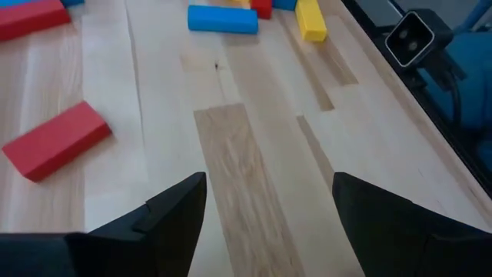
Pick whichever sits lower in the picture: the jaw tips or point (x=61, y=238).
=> In the picture, point (x=61, y=238) appears lower than the jaw tips.
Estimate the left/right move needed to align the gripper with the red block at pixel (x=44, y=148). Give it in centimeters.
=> It comes to 15 cm left.
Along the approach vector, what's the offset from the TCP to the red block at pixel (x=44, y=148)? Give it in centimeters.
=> About 6 cm, forward only.
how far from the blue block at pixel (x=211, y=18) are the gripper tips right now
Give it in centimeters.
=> 22 cm from the fingertips.
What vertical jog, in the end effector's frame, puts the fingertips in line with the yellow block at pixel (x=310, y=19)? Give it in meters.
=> Move the gripper 0.09 m up.
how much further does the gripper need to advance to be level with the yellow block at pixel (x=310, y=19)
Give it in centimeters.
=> 22 cm forward.
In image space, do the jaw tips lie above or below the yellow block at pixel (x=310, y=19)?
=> In the picture, the jaw tips are below the yellow block at pixel (x=310, y=19).
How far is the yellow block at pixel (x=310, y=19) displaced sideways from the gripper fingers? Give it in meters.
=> Close to 0.06 m right.
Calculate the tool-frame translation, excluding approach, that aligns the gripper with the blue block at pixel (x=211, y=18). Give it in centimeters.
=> The gripper should go 5 cm left and 9 cm up.
